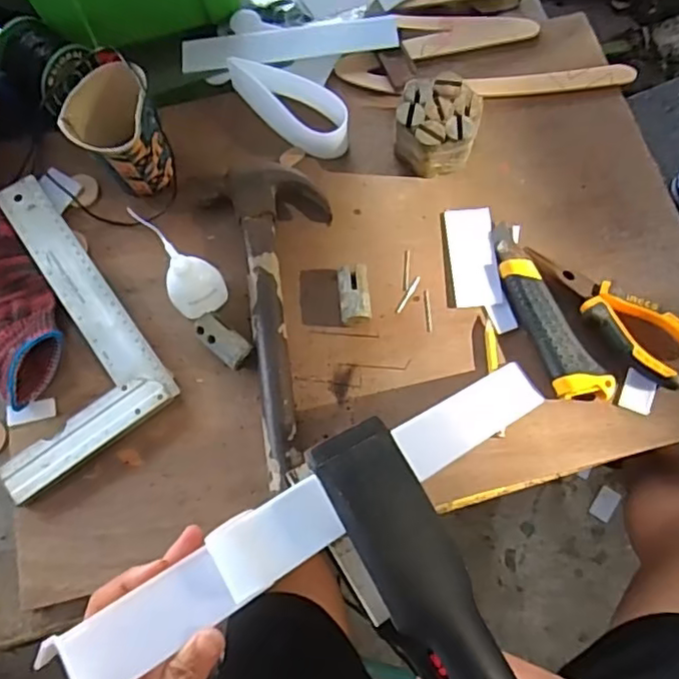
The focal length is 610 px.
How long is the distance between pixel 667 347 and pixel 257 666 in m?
0.46

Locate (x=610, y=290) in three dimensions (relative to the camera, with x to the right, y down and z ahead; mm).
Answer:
(220, -40, 500)

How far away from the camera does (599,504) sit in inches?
46.74

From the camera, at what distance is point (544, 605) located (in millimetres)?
1155

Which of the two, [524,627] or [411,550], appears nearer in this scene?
[411,550]

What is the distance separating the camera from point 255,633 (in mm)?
579

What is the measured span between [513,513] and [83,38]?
1048mm

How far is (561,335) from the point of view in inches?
19.23

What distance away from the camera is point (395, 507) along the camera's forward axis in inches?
13.38

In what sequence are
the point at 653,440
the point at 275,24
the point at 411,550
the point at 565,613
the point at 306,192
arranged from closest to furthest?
the point at 411,550, the point at 653,440, the point at 306,192, the point at 275,24, the point at 565,613

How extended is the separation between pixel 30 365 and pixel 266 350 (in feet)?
0.65

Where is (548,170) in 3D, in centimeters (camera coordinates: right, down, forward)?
(19.0, -15.4, 55.9)

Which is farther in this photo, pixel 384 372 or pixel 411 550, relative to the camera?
pixel 384 372

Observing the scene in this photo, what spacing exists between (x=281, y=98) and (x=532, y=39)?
256 mm

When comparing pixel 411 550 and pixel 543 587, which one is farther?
pixel 543 587

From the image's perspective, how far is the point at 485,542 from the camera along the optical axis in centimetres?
115.5

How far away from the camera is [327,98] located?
54.4 centimetres

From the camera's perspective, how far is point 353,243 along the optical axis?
0.55 metres

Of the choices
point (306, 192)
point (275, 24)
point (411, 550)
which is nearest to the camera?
point (411, 550)

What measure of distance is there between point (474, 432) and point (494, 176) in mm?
249

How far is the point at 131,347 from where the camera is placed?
51.2cm

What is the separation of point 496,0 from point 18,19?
471 mm

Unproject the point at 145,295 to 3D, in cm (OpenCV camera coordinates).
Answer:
(-17.1, -3.8, 54.3)
